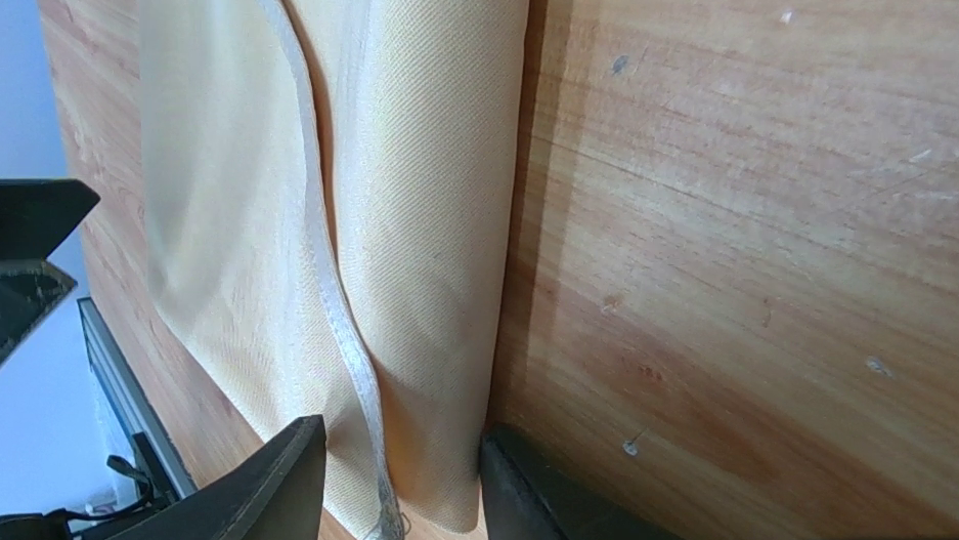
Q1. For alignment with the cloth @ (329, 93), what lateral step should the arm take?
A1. The lateral shift required before the jaws line up with the cloth is 1.9 cm to the left.

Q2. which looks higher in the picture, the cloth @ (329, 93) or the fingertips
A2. In the picture, the cloth @ (329, 93) appears higher than the fingertips.

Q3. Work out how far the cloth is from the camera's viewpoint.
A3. Relative to the camera, the cloth sits at a depth of 15.8 cm.

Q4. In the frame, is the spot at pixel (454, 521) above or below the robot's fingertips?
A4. In the frame, the spot at pixel (454, 521) is below the robot's fingertips.

